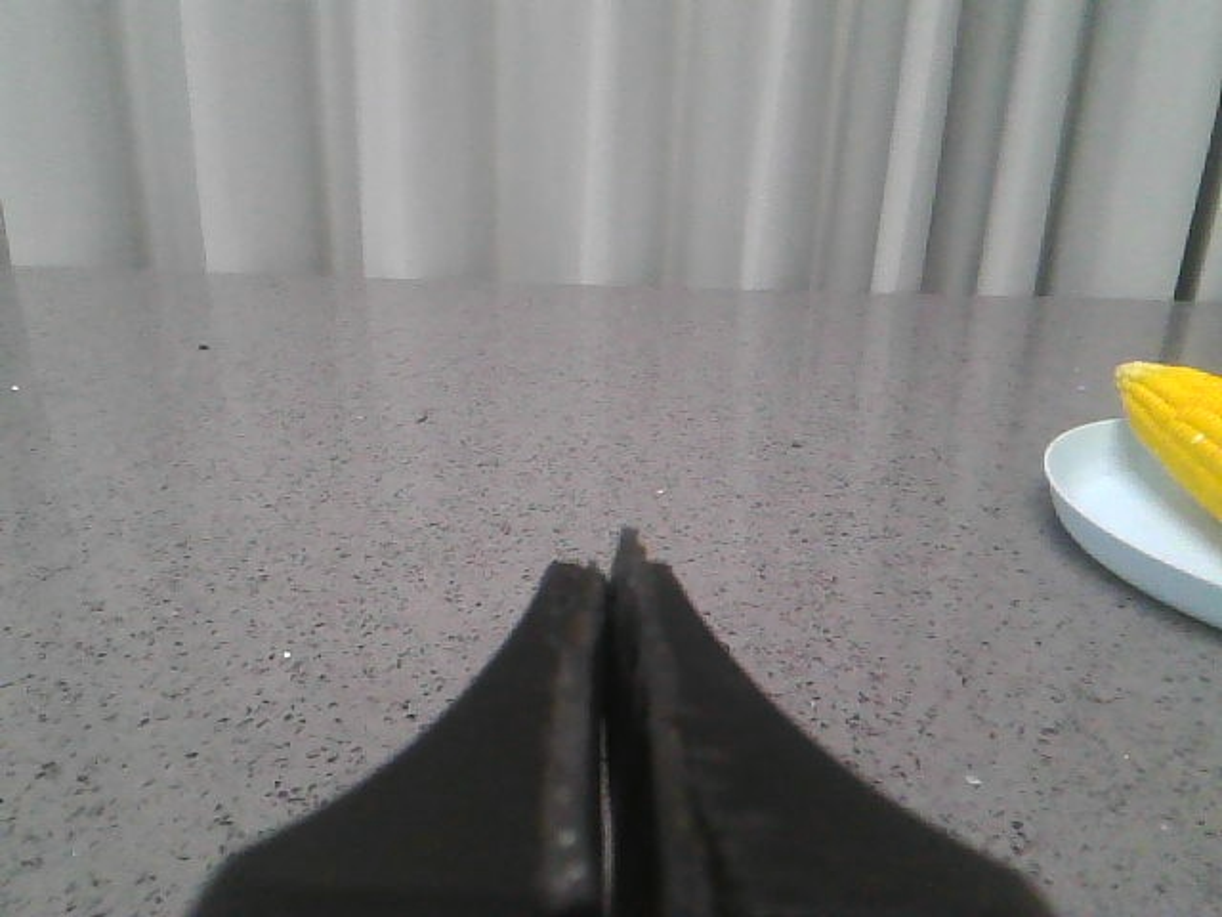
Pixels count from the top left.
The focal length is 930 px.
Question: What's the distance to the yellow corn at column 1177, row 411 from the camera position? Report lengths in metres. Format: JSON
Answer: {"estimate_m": 0.379}

